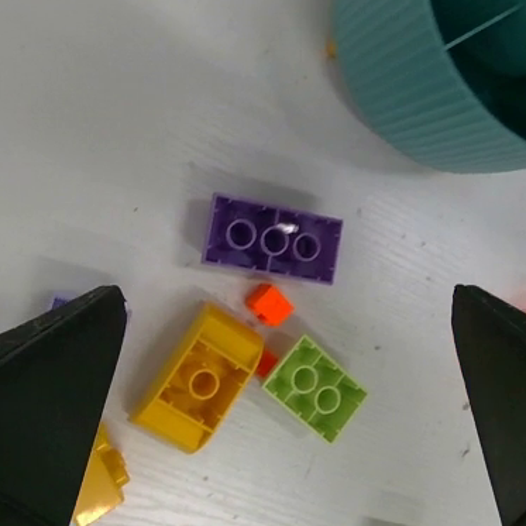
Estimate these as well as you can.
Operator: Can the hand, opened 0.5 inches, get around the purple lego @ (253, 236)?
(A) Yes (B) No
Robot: (B) No
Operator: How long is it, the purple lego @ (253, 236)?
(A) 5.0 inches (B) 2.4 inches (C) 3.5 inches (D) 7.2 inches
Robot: (B) 2.4 inches
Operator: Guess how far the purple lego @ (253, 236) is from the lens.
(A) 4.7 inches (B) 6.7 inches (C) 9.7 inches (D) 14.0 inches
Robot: (C) 9.7 inches
